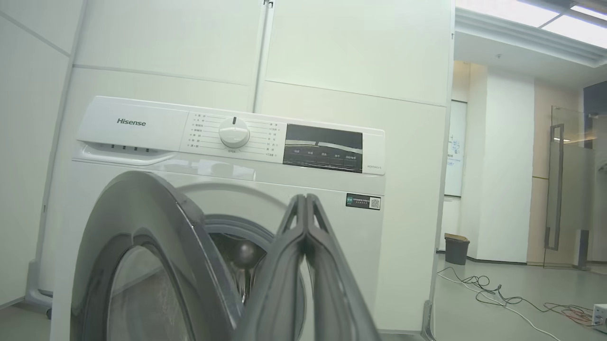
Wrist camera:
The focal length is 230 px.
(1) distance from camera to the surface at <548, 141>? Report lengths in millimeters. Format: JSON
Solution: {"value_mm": 2955}
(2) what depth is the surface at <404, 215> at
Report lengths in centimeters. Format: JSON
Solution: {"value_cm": 112}
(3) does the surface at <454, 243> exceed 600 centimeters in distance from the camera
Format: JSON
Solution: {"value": false}
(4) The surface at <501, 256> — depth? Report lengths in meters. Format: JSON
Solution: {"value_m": 2.94}
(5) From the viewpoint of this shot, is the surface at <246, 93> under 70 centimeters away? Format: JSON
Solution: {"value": false}
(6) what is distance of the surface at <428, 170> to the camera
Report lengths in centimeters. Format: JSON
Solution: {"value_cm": 112}
